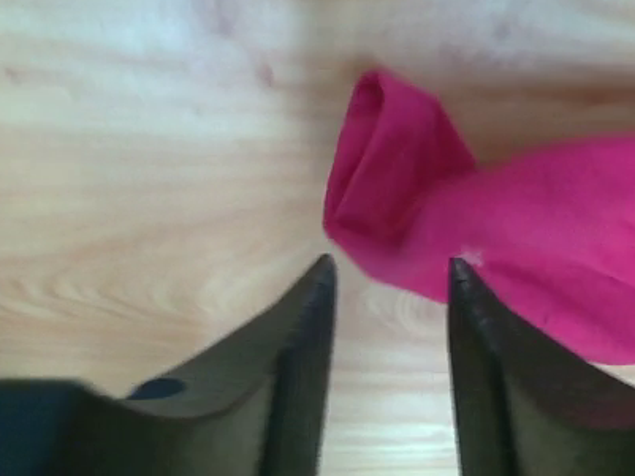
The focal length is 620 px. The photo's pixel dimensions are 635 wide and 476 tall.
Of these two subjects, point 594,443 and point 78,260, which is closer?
point 594,443

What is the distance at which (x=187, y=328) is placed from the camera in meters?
0.253

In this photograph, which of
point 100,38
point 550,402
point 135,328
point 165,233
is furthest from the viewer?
point 135,328

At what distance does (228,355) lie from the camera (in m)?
0.091

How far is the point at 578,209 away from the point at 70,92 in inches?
6.59

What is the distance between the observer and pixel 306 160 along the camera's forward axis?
8.41 inches

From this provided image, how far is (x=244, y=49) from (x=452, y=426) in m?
0.195

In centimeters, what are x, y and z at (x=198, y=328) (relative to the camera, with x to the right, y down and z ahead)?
(-4.6, 3.5, 25.3)

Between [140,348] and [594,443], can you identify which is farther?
[140,348]

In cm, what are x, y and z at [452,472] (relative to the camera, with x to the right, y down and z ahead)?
(6.7, 11.5, 30.6)

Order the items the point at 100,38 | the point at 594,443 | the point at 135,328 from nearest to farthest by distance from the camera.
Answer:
1. the point at 594,443
2. the point at 100,38
3. the point at 135,328

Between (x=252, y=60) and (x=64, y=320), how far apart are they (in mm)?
127

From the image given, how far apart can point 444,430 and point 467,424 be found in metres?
0.181

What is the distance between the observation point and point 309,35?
0.190 m

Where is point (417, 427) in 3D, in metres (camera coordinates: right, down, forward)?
(0.046, 0.088, 0.288)

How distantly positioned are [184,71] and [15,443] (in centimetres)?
17.5

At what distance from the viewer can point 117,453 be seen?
4.7 centimetres

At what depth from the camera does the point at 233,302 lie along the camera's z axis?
24.7 centimetres

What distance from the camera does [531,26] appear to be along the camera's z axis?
0.188 m

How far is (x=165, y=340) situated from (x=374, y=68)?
0.136 m

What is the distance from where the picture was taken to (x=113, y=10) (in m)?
0.186

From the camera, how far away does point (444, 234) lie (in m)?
0.199

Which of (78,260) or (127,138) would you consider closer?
(127,138)
